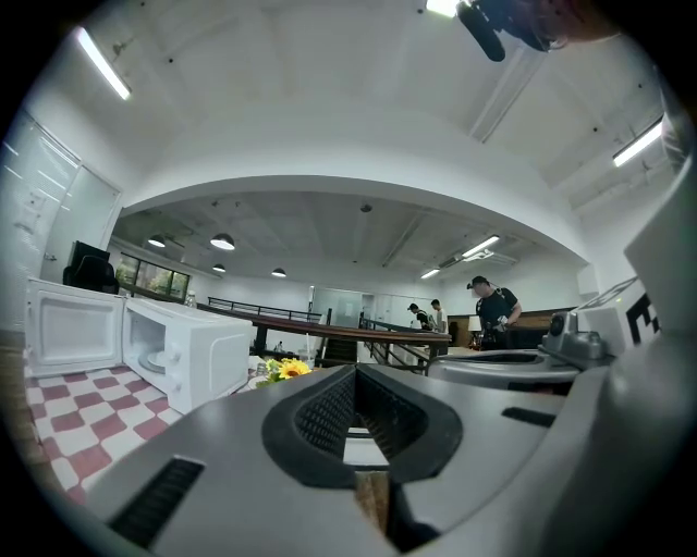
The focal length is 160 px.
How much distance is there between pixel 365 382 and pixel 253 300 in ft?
20.770

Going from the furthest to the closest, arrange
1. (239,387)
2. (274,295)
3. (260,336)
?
(274,295), (260,336), (239,387)

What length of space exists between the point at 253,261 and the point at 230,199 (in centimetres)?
279.9

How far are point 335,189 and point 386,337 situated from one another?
4.196 ft

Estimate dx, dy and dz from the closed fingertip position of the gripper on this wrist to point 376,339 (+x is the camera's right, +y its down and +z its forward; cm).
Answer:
(16.5, 35.1, 98.1)

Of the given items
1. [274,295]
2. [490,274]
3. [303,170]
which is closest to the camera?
[303,170]

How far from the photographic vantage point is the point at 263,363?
0.775 meters

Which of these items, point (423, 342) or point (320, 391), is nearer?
point (320, 391)

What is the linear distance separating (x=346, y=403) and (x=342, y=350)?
5.868m

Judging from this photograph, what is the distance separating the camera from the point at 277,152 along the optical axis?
123.6cm

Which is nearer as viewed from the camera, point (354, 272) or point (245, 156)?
point (245, 156)

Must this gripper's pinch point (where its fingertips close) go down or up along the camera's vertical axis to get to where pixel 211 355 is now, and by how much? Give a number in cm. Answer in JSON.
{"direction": "down", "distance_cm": 14.4}

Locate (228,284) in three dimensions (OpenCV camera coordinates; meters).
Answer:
(-4.486, 0.103, 5.170)

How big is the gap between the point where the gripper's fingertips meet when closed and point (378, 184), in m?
1.421

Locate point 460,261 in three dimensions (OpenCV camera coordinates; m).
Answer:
(3.012, -0.557, 4.041)

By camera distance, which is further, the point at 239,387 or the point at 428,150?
the point at 428,150

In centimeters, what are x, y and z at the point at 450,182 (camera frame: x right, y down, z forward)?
(89.6, -90.3, 121.8)

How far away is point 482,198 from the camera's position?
120.8 cm

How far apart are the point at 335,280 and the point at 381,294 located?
1.613m

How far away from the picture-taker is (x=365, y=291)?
544.8 centimetres

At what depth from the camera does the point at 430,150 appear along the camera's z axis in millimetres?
1268

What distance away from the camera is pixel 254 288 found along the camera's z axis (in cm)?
533.5

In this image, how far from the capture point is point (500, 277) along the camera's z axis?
12.217ft

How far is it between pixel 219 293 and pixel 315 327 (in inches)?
242.60

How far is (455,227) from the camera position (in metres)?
3.262

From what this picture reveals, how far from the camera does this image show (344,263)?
552.7cm

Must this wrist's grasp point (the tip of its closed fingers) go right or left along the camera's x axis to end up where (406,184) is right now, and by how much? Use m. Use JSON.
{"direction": "right", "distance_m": 0.450}
